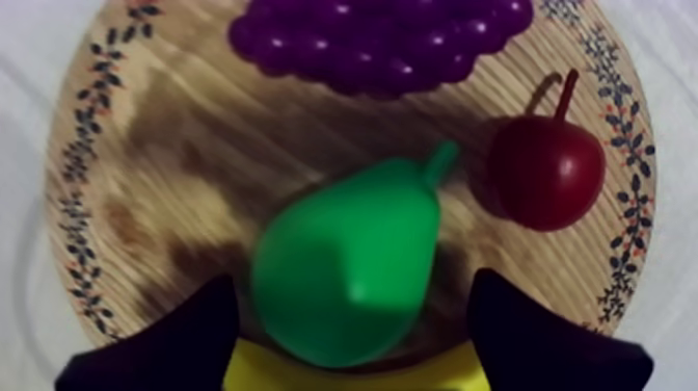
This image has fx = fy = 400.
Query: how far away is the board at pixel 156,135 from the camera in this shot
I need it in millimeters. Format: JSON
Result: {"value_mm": 177}
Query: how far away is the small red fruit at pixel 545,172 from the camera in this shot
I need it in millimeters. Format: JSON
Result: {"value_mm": 134}
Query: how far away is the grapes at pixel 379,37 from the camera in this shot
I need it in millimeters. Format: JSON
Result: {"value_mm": 131}
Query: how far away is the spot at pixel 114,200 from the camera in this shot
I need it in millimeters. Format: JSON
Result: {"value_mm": 180}
